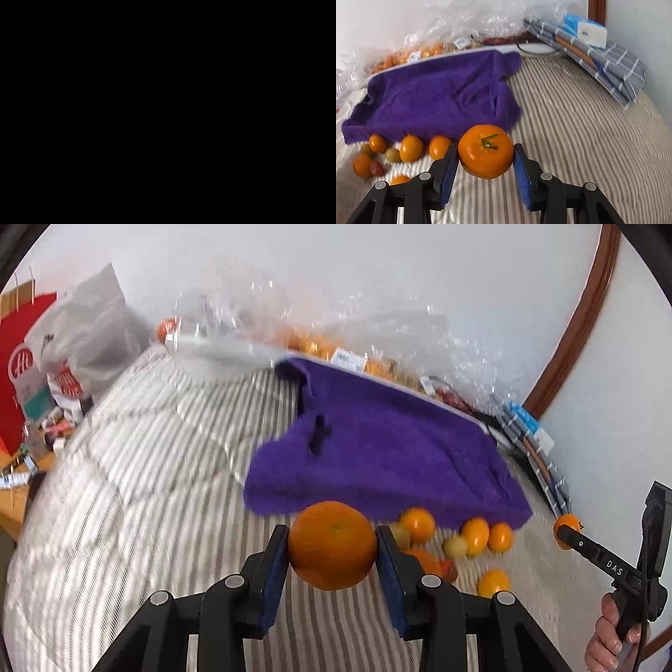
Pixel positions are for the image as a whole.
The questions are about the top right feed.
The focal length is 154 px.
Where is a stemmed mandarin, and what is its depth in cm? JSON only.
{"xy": [486, 154], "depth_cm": 10.1}
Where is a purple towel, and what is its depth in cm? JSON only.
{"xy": [438, 93], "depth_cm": 29.2}
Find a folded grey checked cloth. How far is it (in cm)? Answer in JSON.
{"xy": [607, 63], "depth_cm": 19.8}
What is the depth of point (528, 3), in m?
0.364
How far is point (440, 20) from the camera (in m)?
0.420
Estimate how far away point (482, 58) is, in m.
0.320
